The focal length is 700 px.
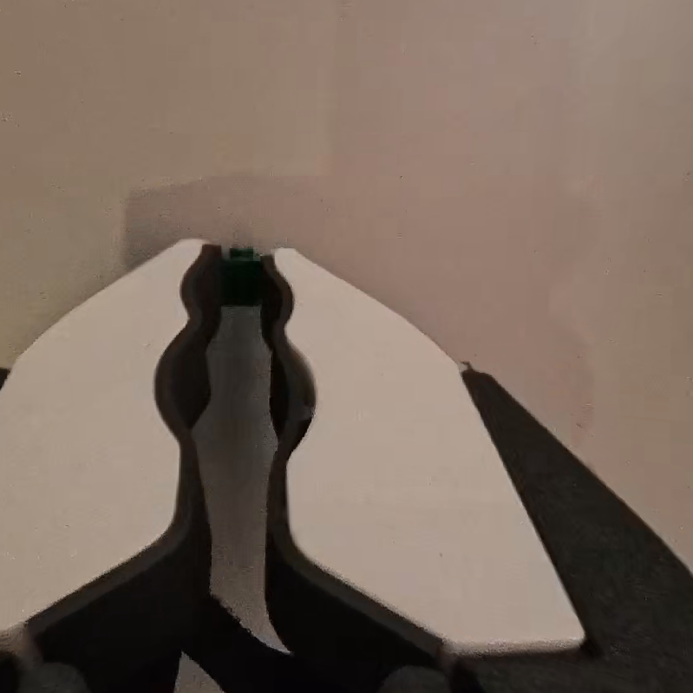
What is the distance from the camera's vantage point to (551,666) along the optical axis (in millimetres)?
67

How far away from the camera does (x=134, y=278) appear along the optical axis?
109mm

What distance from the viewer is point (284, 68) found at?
0.473ft

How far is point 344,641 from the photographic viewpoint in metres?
0.072

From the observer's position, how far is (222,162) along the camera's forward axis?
14.6 centimetres

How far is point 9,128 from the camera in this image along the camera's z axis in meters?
0.136

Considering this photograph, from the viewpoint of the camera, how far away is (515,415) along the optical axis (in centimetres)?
9.3

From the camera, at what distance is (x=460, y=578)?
72 mm

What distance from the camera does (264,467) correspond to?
0.164m
